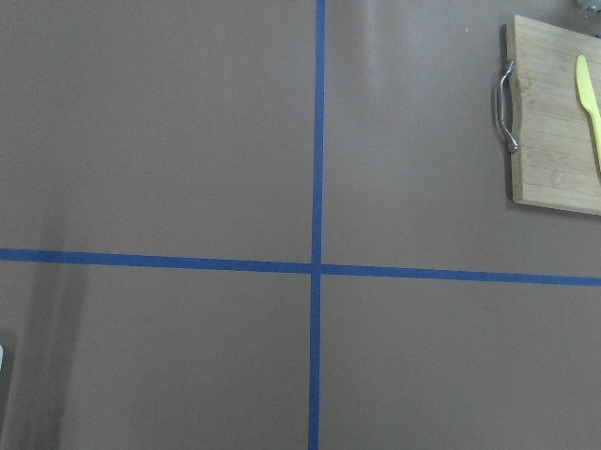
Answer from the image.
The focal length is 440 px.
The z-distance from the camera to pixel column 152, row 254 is 0.395 m.
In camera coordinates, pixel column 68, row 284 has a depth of 0.372 m.
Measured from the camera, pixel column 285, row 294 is 0.421 m away.
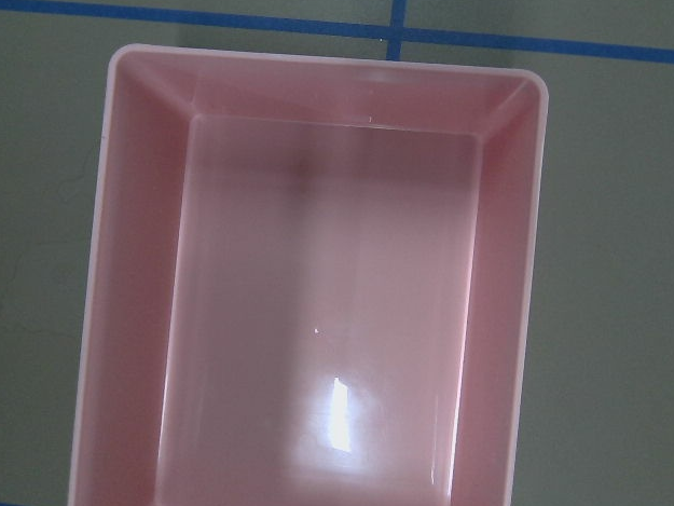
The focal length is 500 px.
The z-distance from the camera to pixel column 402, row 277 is 0.367 m.
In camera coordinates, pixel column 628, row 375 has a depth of 0.359 m.
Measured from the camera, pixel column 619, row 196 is 0.360 m away.
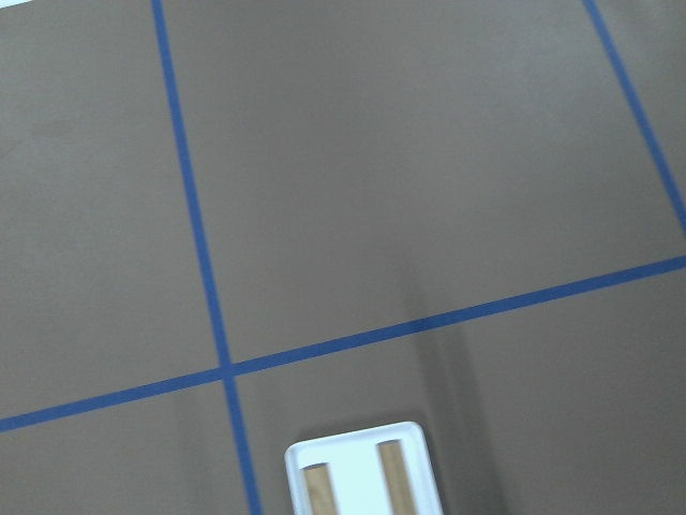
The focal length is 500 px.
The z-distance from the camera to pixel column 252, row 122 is 0.451 m.
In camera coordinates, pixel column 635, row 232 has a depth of 0.413 m.
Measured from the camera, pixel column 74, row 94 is 0.465 m away.
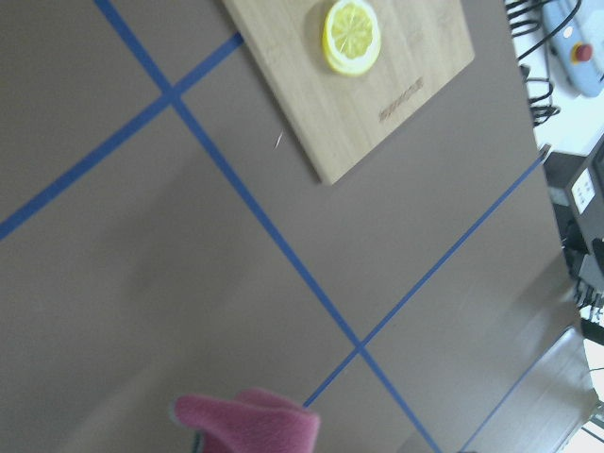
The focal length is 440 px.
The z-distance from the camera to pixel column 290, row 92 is 0.415 m.
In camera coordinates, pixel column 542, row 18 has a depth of 0.692 m.
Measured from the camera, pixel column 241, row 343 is 0.486 m away.
